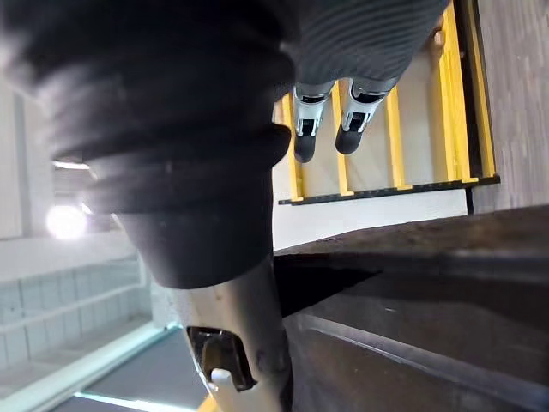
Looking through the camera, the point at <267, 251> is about 0.065 meters away.
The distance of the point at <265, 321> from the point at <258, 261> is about 0.016 meters.
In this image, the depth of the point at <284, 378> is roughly 0.070 meters.
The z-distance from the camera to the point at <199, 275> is 0.060 meters.
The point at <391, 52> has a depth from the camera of 0.079 meters.
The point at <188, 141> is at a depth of 0.046 meters.
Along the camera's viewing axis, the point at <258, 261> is 0.063 meters out.
